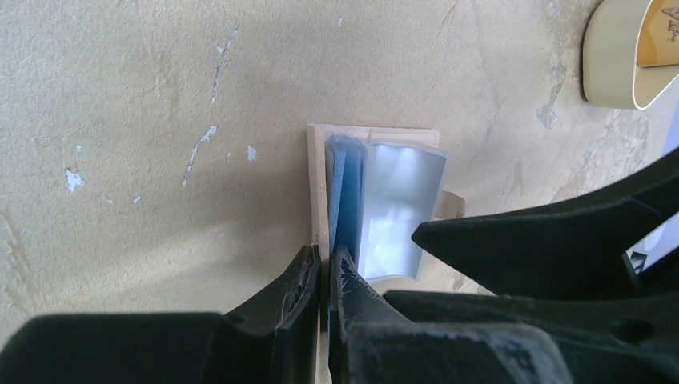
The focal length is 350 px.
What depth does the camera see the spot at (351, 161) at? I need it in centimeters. 14.6 centimeters
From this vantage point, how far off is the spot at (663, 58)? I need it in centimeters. 34.5 centimeters
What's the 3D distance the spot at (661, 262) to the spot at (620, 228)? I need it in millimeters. 20 millimeters
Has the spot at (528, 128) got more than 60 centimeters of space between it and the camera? no
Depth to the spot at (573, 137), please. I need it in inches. 13.5 inches
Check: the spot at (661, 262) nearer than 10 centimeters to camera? no
